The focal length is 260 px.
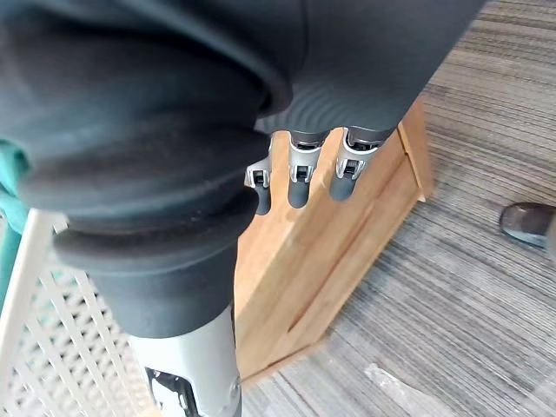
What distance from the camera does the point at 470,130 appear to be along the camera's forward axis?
19.98 inches

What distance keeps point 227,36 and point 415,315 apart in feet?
1.951

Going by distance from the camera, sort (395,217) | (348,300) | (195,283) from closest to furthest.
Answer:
(195,283), (395,217), (348,300)

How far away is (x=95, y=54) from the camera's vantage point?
0.124 ft

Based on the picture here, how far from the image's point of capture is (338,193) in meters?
0.163

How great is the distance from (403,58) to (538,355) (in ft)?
1.949

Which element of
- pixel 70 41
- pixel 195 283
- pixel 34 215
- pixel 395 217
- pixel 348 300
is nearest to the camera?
pixel 70 41

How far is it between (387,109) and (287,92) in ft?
0.121

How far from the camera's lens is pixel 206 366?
0.235 ft

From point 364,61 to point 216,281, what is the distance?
6.4 cm

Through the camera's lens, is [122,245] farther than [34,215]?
No

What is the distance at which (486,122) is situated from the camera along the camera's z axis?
496 millimetres

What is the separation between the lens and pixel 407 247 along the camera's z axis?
53.8cm

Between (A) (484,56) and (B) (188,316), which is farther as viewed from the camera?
(A) (484,56)

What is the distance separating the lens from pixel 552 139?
17.46 inches

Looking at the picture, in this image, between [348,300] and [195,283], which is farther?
[348,300]

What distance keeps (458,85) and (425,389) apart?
595 mm

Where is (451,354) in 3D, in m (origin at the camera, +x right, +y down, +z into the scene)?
(0.329, 0.247, 0.477)

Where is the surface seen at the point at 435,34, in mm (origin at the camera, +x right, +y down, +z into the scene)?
(37, -41, 59)

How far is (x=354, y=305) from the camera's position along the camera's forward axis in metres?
0.577

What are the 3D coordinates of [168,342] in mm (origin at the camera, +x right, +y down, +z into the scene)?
(-25, 30, 64)

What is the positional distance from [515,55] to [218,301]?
0.710m

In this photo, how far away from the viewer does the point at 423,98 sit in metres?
0.558
